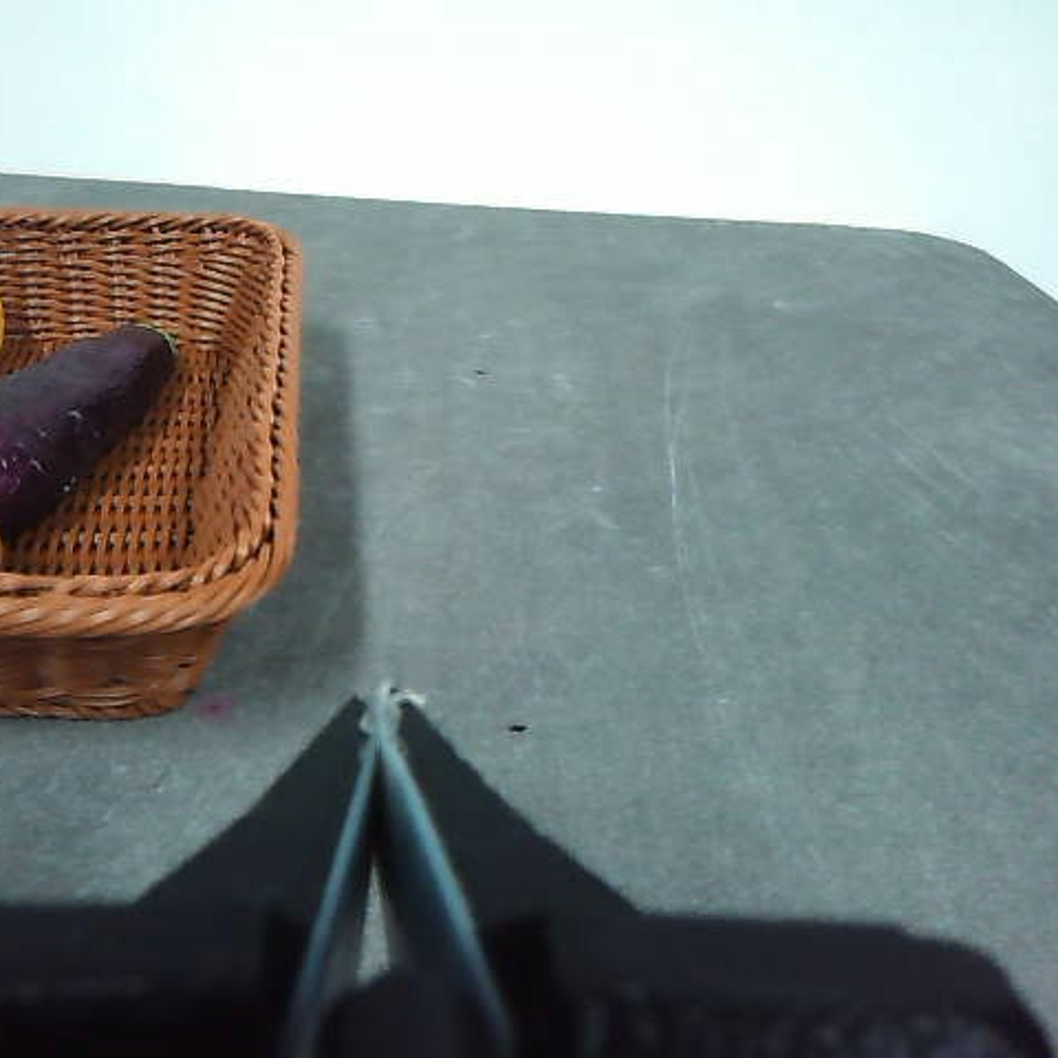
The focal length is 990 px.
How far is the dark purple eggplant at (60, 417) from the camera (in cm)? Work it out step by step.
Actual size ≈ 4.0 cm
Edges: (16, 373), (101, 458)
Size in the image = √((101 − 16)² + (458 − 373)²) = 120 px
Depth = focal length × actual size ÷ size in the image = 990 × 4.0 ÷ 120 = 33.0 cm
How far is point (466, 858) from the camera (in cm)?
8.6
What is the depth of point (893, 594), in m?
0.362
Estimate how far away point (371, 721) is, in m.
0.117
